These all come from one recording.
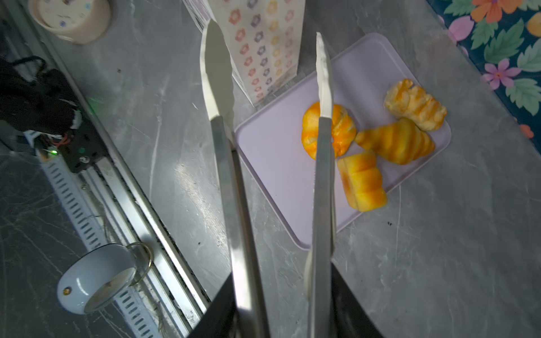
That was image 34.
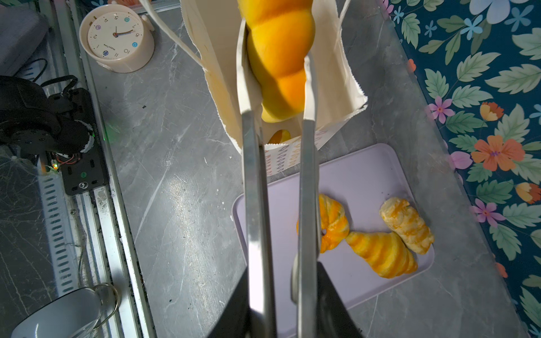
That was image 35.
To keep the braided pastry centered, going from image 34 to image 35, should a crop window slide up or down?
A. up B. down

B

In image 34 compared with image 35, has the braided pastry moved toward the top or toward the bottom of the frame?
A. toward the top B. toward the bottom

A

